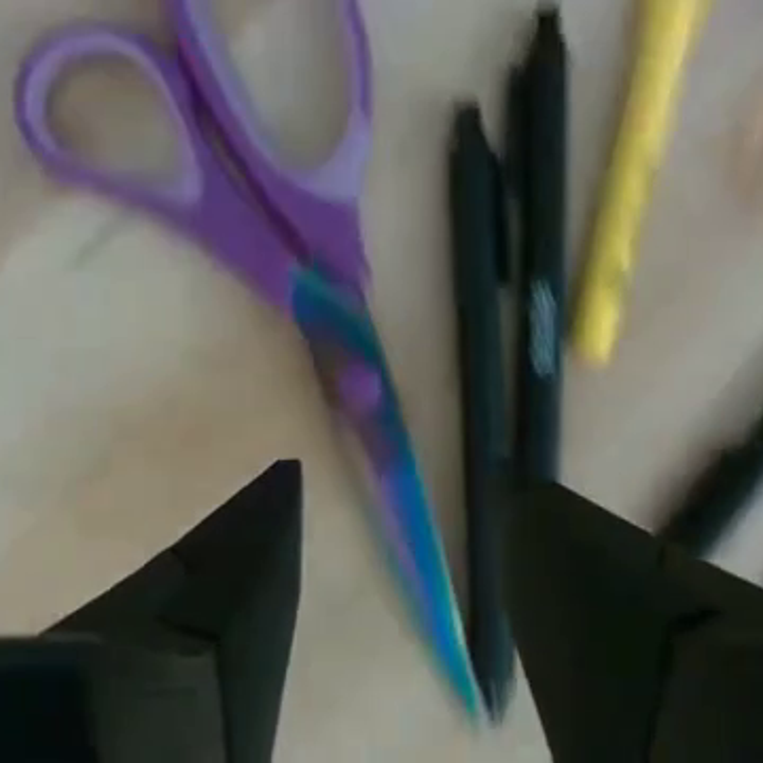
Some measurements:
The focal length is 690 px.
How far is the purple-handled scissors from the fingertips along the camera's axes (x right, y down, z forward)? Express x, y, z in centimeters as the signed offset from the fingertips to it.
(-2.6, -5.4, 4.3)
